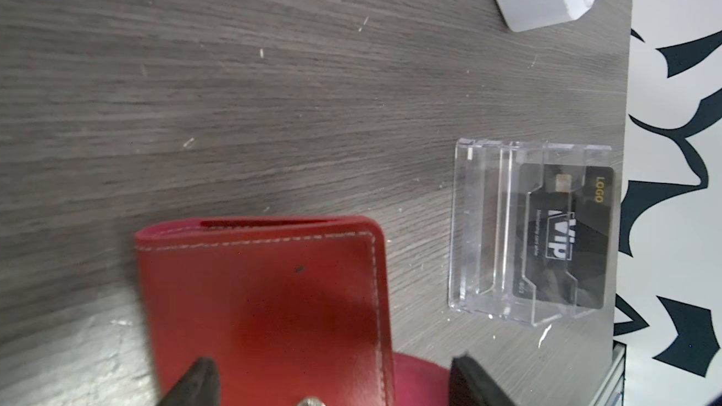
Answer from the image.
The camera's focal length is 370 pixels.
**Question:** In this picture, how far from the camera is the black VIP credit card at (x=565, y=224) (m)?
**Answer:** Estimated at 0.231 m.

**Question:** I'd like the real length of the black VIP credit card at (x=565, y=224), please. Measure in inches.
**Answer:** 3.2 in end to end.

